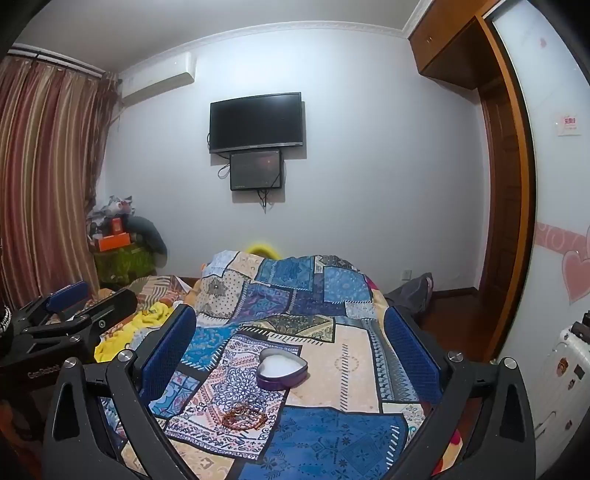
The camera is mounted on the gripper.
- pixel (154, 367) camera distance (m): 0.07
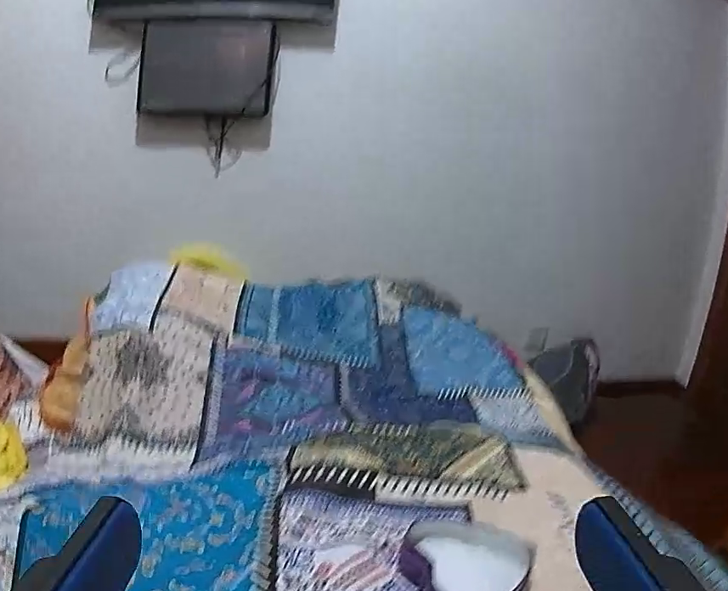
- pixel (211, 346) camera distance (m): 0.78
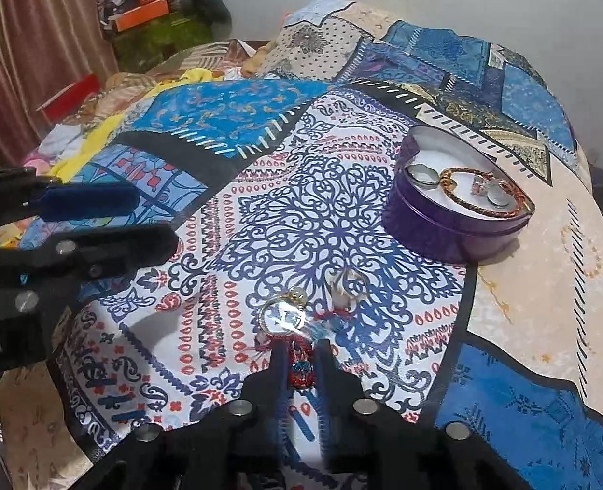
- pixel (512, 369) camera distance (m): 0.10
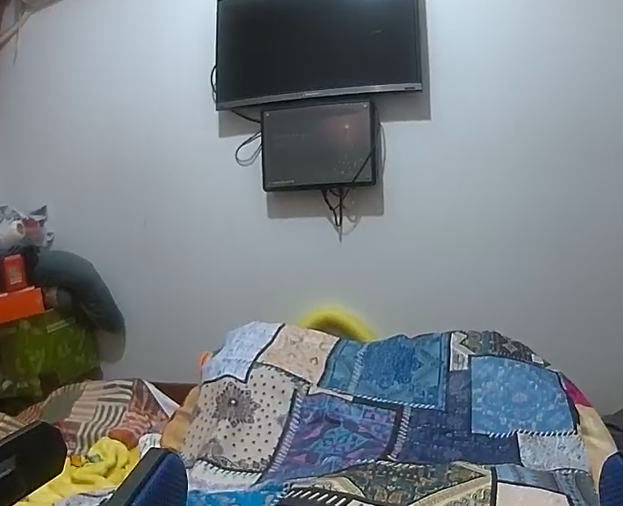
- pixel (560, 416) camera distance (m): 0.78
